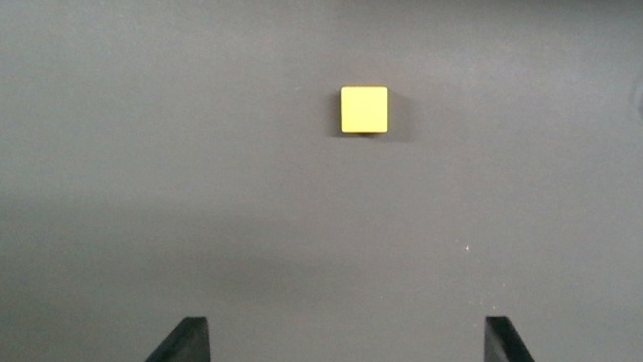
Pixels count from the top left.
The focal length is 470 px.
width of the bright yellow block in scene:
0.051 m
